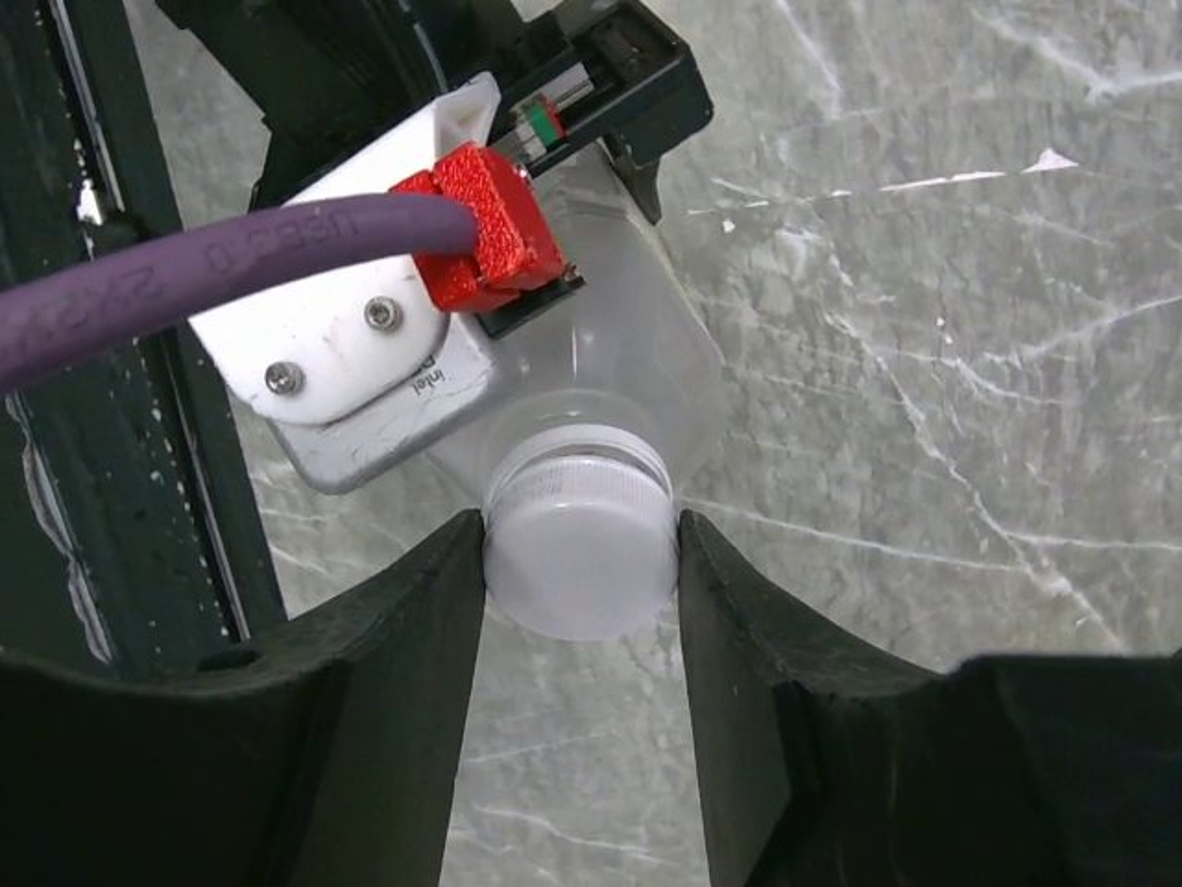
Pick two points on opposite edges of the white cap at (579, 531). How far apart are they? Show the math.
Physical size ≈ 4.5 cm
Edges: (576, 423), (583, 640)
Apparent size = √((583 − 576)² + (640 − 423)²) = 217 px
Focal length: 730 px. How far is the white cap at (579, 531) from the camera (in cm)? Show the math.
Depth = focal length × physical size ÷ apparent size = 730 × 4.5 ÷ 217 = 15.1 cm
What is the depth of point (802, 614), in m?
0.091
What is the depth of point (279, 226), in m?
0.069
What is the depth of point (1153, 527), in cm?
41.1
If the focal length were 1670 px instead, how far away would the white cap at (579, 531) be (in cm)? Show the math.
Depth = focal length × physical size ÷ apparent size = 1670 × 4.5 ÷ 217 = 34.6 cm
